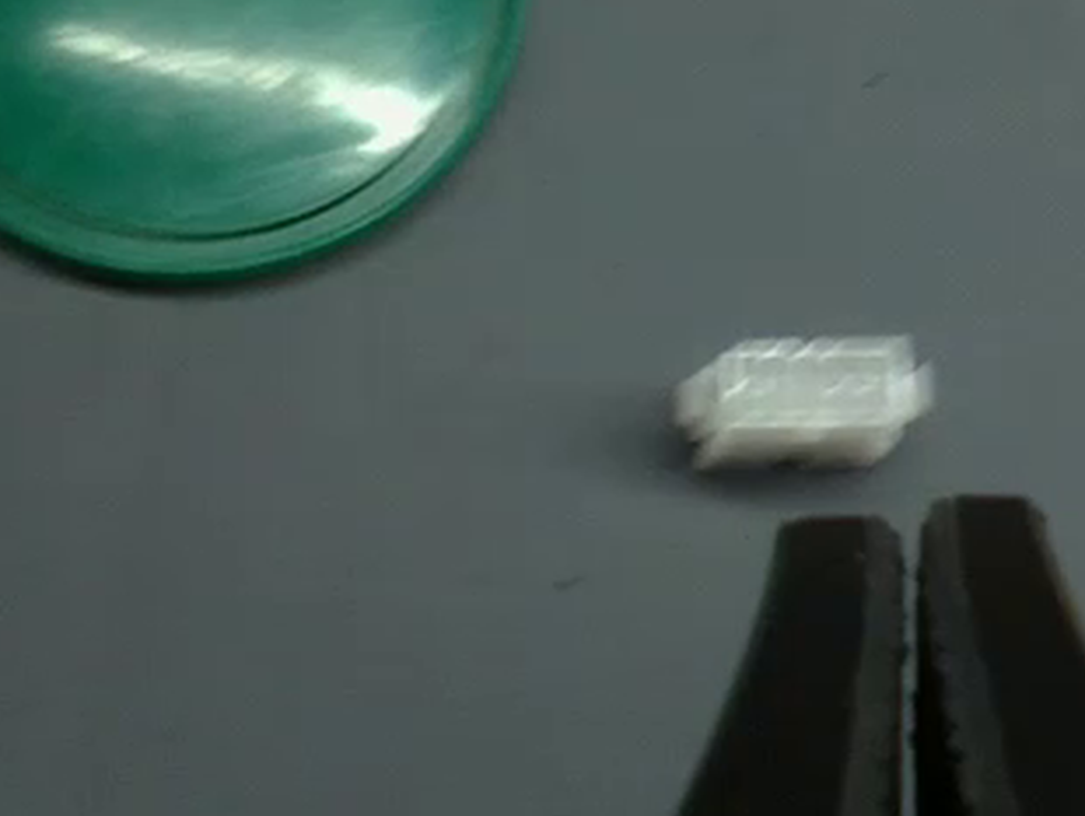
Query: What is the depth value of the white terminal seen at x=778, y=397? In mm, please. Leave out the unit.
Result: 264
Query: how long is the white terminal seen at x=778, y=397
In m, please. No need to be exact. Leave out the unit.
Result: 0.03
